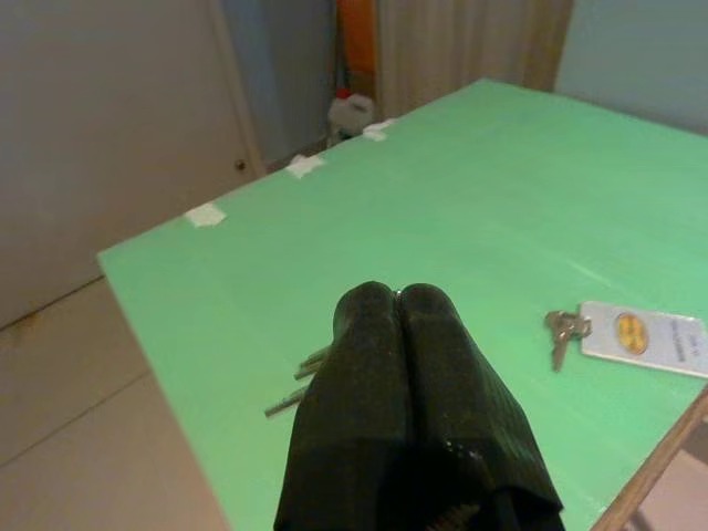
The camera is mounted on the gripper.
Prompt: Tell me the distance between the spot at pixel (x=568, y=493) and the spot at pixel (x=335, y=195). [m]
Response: 0.331 metres

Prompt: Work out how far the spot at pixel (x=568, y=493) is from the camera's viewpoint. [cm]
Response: 24.4 centimetres

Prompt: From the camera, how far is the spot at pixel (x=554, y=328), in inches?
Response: 12.5 inches

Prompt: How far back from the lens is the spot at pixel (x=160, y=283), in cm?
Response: 40.6 centimetres

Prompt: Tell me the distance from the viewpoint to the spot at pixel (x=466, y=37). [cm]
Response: 81.8 centimetres

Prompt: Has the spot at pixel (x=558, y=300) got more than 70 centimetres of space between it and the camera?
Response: nope

